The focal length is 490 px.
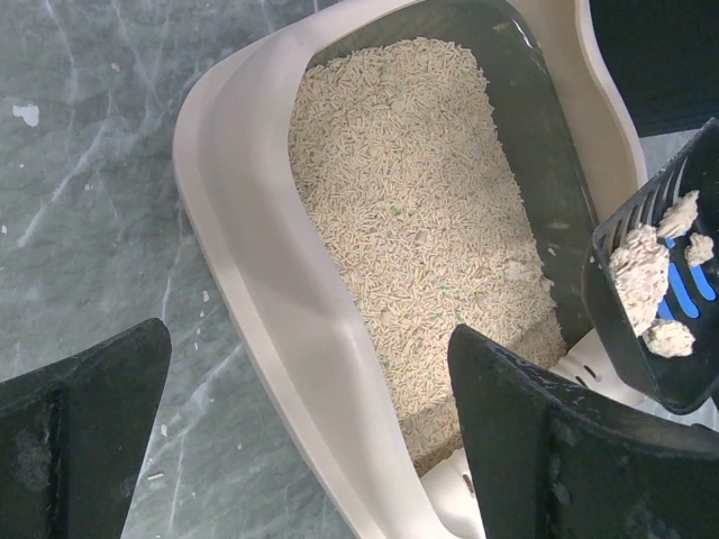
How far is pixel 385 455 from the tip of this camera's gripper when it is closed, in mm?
125

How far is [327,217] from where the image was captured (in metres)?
0.319

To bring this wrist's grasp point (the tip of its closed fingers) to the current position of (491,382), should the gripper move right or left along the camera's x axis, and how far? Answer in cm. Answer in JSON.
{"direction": "right", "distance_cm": 4.6}

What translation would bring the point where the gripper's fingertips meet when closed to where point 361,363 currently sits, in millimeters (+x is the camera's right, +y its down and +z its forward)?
(17, 24, 73)

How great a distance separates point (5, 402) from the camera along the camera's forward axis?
0.254 ft

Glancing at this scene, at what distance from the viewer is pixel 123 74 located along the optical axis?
26.6 cm

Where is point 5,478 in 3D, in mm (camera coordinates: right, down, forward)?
(-54, 32, 70)

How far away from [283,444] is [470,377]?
0.223m

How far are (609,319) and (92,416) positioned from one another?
0.220 metres

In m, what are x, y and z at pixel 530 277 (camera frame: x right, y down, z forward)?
(0.142, 0.007, 0.413)

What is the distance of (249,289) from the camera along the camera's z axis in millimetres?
252

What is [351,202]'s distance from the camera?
32.9cm

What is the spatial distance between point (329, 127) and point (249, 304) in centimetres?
13.5

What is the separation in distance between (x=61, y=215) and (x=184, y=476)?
168mm

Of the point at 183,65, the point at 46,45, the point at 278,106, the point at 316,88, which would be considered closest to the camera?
the point at 278,106

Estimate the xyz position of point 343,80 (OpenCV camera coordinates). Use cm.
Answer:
(-1.1, -12.4, 31.8)

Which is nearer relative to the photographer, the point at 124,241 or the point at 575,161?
the point at 124,241

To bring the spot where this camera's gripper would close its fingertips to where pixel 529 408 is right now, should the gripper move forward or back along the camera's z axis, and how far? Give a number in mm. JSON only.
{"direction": "back", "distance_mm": 57}

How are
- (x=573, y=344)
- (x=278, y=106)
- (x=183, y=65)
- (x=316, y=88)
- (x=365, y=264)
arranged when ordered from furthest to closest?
1. (x=573, y=344)
2. (x=365, y=264)
3. (x=316, y=88)
4. (x=183, y=65)
5. (x=278, y=106)

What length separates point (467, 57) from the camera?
371 mm

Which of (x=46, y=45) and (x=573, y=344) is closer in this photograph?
(x=46, y=45)

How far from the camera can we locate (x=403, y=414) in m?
0.348

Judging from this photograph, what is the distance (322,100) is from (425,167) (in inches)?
3.66

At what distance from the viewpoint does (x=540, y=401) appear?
8.8cm

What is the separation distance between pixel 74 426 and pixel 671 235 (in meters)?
0.271

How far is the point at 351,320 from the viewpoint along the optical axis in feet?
0.710

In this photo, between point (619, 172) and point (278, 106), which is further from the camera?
point (619, 172)
